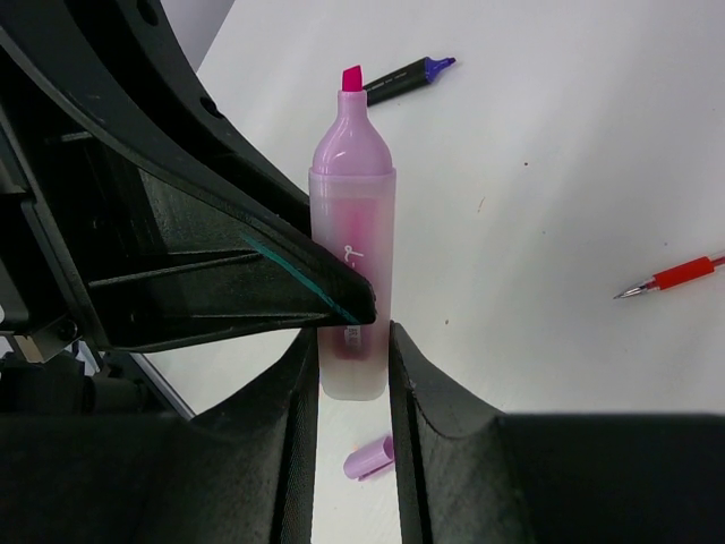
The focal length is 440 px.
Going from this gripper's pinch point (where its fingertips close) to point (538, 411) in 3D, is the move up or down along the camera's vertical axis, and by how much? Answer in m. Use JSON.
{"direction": "down", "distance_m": 0.070}

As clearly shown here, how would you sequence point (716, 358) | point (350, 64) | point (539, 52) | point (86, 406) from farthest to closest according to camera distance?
point (350, 64)
point (86, 406)
point (539, 52)
point (716, 358)

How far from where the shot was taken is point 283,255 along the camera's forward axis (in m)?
0.120

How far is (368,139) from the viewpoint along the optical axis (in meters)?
0.110

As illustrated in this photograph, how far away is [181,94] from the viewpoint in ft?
0.440

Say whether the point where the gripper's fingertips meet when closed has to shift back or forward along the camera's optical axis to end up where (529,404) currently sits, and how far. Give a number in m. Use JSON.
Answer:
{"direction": "forward", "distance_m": 0.144}

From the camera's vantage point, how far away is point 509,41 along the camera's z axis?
0.381 metres

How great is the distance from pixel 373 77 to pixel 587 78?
8.23 inches

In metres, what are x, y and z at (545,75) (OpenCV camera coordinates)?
(0.149, -0.159, 0.354)

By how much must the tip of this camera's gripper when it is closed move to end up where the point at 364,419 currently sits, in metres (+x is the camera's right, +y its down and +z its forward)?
(0.005, 0.097, 0.206)

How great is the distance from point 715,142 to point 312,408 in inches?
12.35

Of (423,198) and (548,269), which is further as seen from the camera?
(423,198)

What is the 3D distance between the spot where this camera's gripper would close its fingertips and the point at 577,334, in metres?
0.202

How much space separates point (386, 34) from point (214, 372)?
1.304 ft

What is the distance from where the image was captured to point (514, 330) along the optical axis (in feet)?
1.022

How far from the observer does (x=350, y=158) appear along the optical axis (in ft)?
0.363

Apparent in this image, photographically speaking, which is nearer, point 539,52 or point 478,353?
point 478,353

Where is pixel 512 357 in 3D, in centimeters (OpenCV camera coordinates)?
(10.6, 5.8, 30.7)

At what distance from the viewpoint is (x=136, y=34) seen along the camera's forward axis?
12.7 cm

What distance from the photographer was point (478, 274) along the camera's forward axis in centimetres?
33.7

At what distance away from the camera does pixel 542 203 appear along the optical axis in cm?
32.7

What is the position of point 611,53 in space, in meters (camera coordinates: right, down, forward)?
(0.189, -0.165, 0.330)

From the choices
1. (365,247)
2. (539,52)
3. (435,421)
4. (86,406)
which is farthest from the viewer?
(86,406)

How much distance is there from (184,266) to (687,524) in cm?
12.0

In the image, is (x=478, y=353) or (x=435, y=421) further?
(x=478, y=353)

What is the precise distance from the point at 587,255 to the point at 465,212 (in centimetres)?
9.8

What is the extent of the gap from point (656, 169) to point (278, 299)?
0.285 meters
